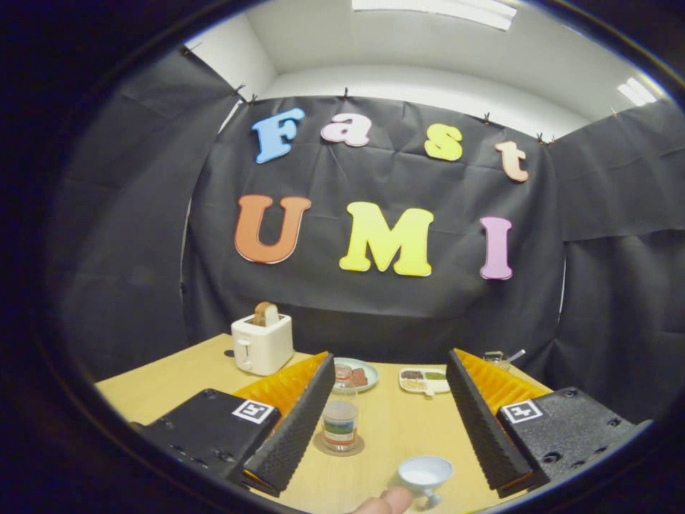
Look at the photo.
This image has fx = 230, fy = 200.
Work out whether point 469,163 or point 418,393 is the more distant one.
point 469,163
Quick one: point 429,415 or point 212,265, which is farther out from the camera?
point 212,265
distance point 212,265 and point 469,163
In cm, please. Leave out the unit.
128.7
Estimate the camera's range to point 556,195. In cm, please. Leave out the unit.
83.3
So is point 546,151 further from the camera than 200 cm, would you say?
No
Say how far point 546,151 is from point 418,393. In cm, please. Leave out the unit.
161.6
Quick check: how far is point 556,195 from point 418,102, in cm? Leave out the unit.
100.0
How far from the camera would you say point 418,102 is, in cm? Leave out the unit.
102.4
